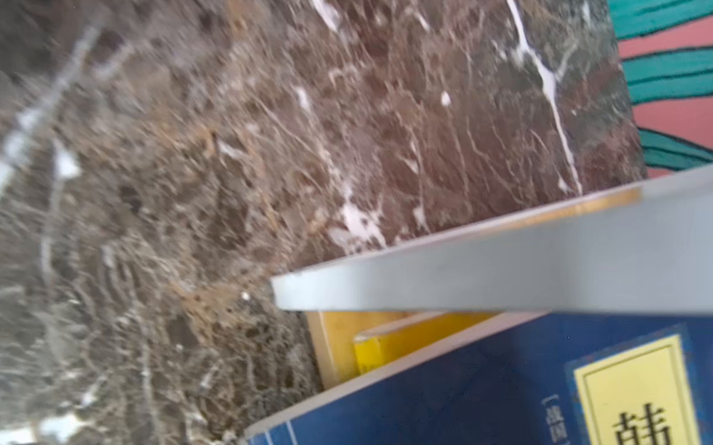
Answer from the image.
Q: which is deeper the spot at x=378, y=351 or the surface at x=219, y=158
A: the surface at x=219, y=158
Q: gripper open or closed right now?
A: Can't tell, only one grey jaw-like piece is clearly in view.
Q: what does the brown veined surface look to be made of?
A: It looks like marble or a marble-effect stone.
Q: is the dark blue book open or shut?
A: looks shut
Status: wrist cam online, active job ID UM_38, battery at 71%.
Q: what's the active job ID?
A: UM_38
